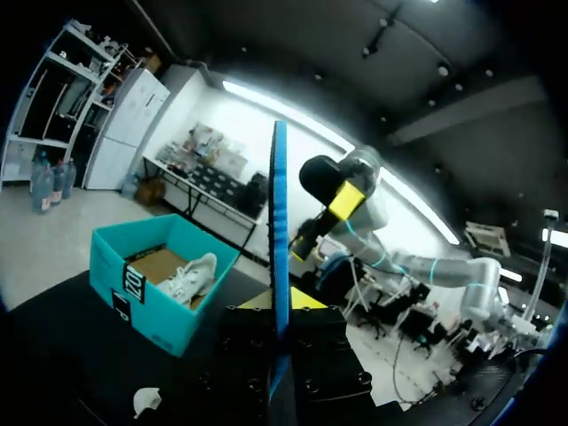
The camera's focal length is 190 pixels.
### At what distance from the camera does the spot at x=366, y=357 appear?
1.76 meters

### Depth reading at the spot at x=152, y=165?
2.70 meters

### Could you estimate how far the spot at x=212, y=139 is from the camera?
2.97 meters

